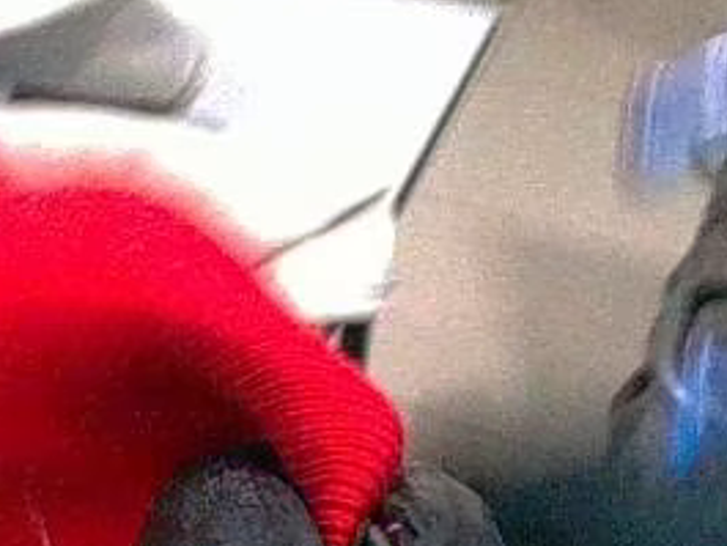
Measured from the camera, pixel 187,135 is 21.6 inches away.
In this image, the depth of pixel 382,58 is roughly 29.3 inches.
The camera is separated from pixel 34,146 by 19.1 inches.
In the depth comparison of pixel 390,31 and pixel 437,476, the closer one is pixel 437,476.
